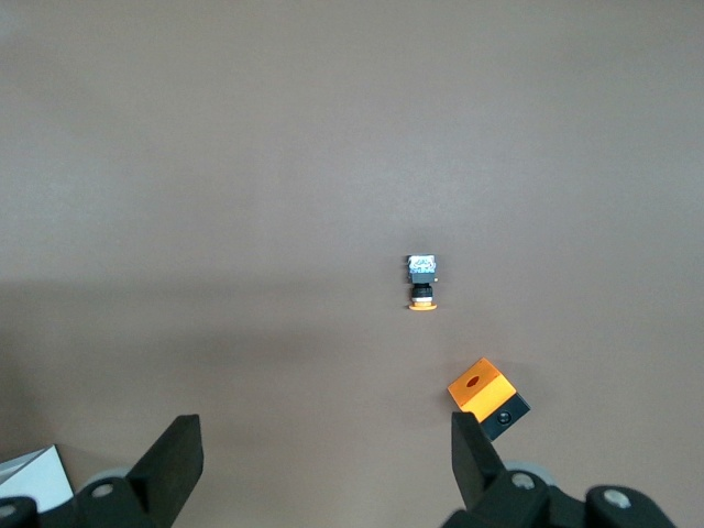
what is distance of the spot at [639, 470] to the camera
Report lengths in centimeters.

64.5 centimeters

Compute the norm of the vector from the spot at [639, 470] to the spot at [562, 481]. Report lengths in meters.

0.119 meters

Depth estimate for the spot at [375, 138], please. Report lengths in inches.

23.1 inches

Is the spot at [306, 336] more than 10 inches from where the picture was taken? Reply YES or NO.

YES

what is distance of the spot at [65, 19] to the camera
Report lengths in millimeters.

564 millimeters

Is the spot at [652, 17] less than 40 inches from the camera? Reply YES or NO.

YES

